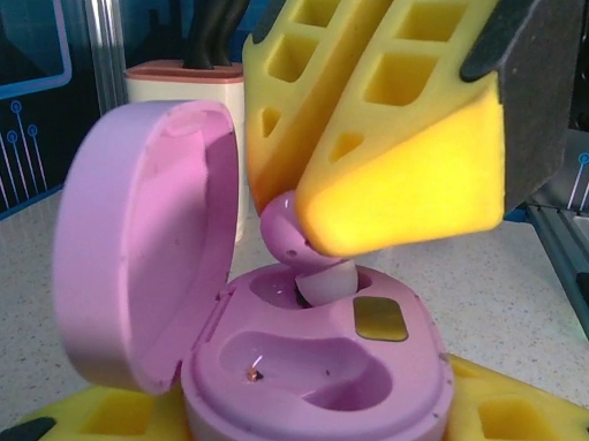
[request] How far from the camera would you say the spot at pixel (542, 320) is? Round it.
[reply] Roughly 44 centimeters.
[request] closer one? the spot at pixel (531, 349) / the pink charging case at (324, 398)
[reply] The pink charging case at (324, 398) is nearer the lens.
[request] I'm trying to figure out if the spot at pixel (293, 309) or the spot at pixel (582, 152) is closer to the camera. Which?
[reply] the spot at pixel (293, 309)
